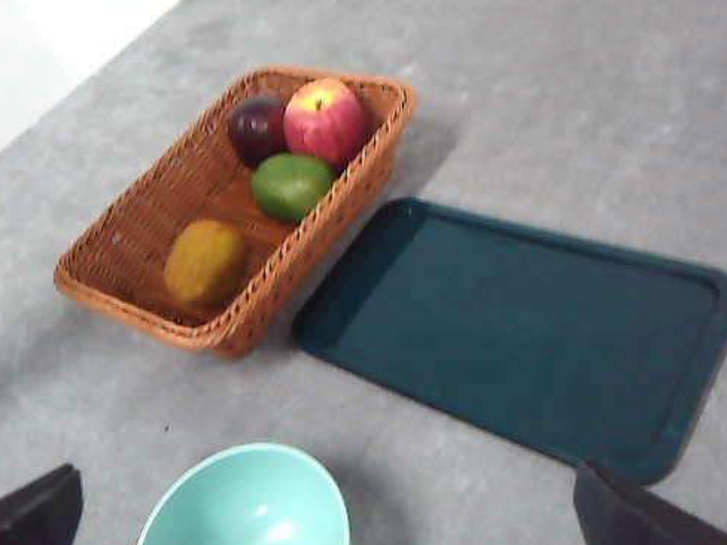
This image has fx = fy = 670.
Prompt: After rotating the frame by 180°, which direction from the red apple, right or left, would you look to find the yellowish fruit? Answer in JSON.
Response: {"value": "right"}

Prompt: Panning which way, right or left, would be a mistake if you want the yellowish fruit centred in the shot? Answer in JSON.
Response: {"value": "right"}

